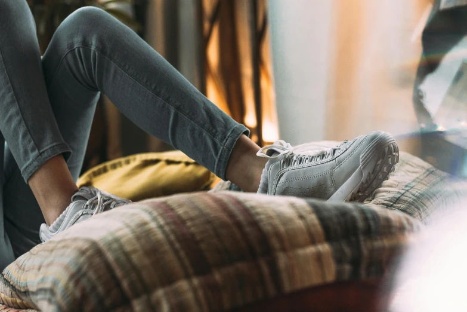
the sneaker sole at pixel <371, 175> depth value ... 100.1 cm
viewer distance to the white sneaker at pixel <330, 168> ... 105.0 cm
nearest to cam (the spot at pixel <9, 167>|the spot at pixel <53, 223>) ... the spot at pixel <53, 223>
